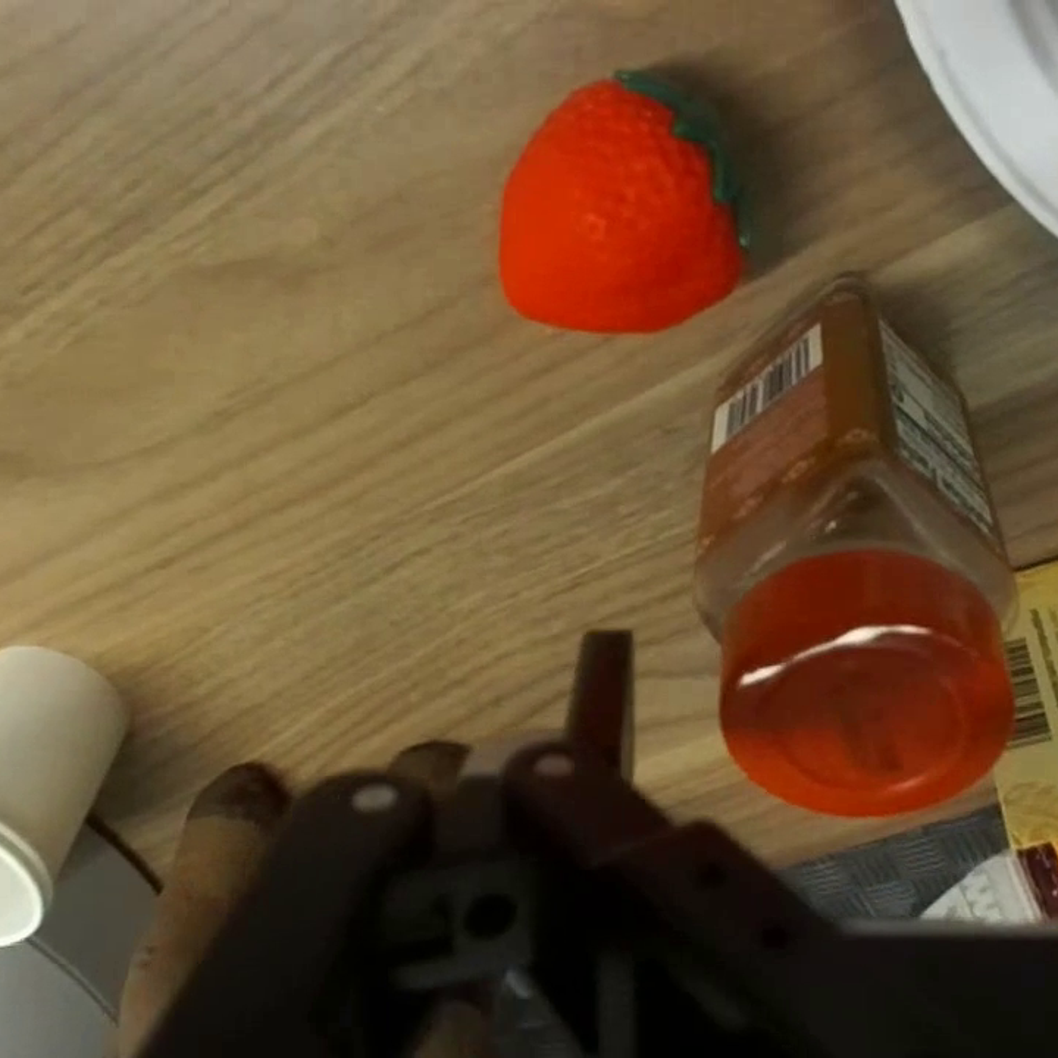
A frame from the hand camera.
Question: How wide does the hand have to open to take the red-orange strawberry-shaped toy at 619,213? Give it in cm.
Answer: 4.5 cm wide.

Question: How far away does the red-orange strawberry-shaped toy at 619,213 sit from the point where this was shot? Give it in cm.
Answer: The depth is 18.6 cm.

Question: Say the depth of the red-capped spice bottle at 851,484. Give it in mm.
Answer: It's 170 mm away.

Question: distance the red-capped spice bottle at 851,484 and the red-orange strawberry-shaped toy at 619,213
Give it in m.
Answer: Looks like 0.062 m.

